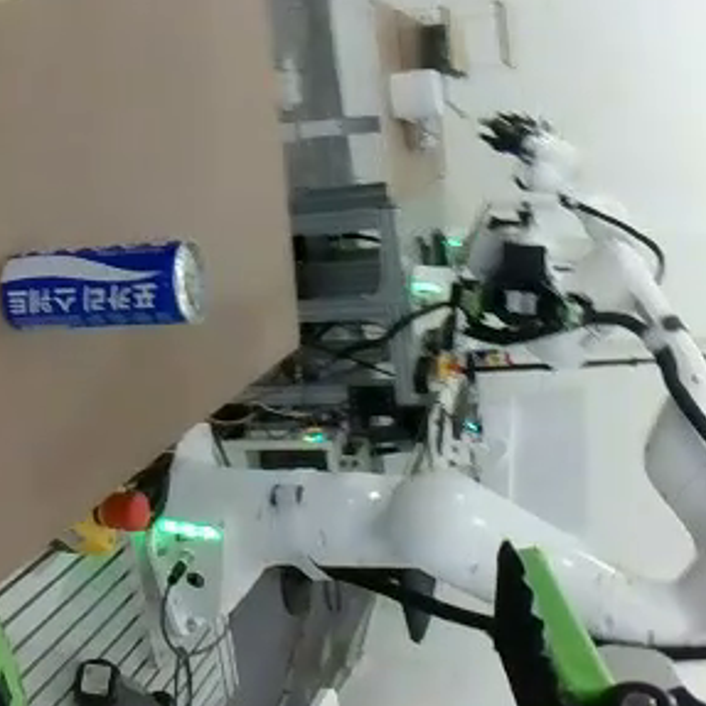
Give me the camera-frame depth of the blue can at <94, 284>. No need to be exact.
0.54 metres
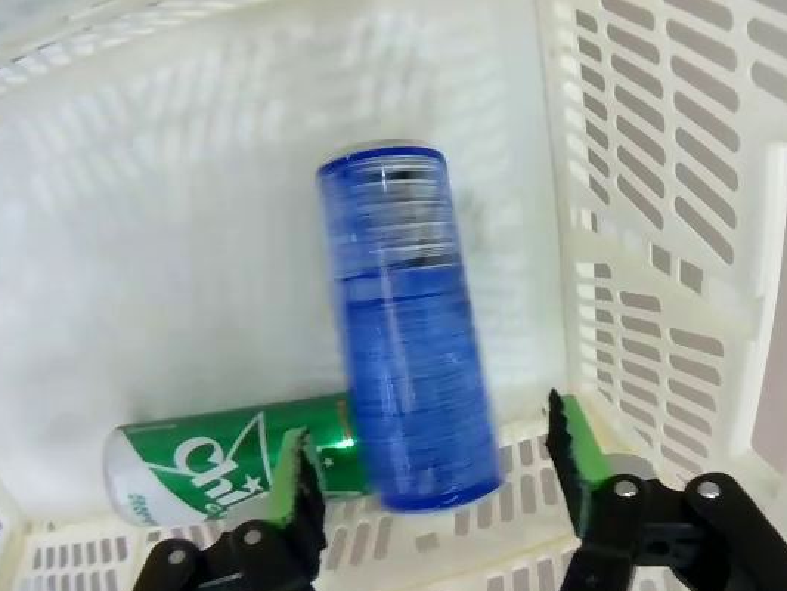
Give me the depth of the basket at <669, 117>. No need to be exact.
0.16 metres
